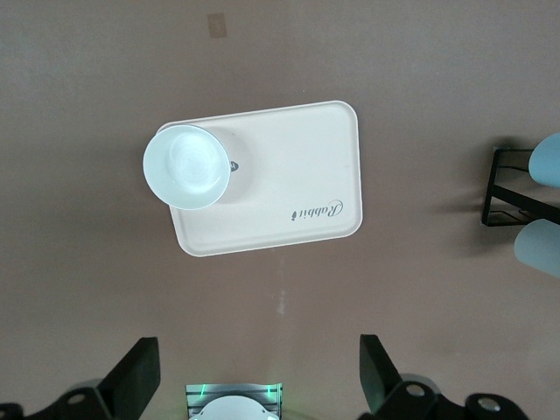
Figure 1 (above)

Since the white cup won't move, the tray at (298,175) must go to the left in the image to meet it.
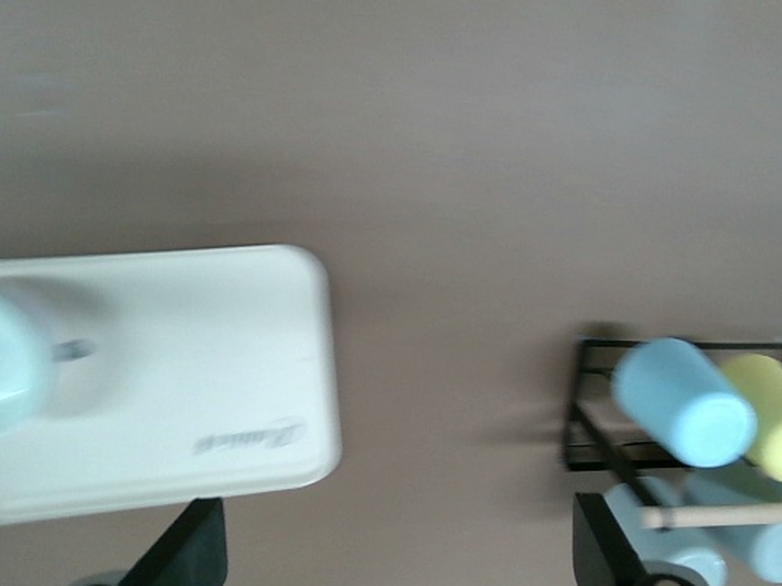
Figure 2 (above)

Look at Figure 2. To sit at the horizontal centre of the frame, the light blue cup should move left.
